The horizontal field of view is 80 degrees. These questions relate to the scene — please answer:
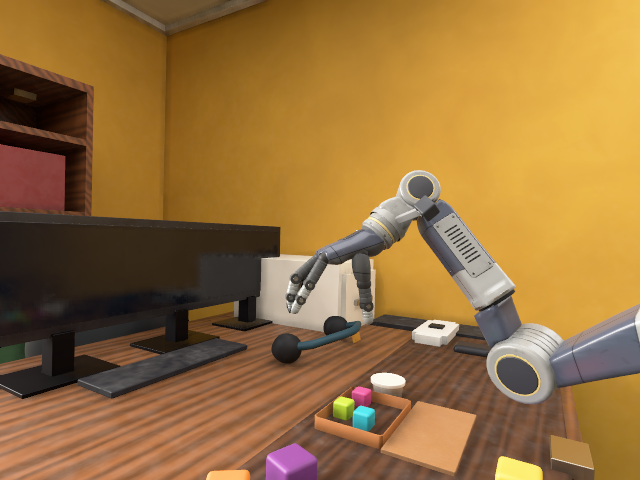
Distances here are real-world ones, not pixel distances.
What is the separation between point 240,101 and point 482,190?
164.3cm

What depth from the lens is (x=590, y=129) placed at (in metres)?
1.590

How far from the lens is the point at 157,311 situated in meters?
1.383

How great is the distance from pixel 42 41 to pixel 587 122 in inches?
112.17

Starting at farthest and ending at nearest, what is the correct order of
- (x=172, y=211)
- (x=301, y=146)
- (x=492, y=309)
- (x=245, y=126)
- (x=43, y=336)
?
(x=172, y=211), (x=245, y=126), (x=301, y=146), (x=43, y=336), (x=492, y=309)

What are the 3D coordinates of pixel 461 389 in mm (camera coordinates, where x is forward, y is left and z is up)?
(1072, -396, -419)

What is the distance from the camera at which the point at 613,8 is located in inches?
61.15

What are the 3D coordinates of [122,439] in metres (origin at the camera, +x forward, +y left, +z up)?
(0.785, 0.405, -0.409)

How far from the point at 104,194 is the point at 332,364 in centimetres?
206.1

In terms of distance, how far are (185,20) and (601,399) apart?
3279mm

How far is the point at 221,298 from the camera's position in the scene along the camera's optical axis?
1.659 m

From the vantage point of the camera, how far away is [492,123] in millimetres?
1777

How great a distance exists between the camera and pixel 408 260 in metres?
1.973

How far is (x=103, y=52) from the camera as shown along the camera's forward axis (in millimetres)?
2503

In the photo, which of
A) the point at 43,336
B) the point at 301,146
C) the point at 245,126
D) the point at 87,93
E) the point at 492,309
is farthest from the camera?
the point at 245,126

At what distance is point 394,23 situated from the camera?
201.5 cm

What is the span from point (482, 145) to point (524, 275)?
2.057 feet

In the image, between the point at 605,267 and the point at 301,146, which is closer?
the point at 605,267

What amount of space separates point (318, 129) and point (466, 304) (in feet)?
4.134

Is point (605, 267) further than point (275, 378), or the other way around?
point (605, 267)

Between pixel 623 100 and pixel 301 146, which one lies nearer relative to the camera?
pixel 623 100

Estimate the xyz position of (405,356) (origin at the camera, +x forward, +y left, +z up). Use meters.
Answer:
(1.357, -0.303, -0.413)

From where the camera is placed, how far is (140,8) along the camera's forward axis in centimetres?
263.6
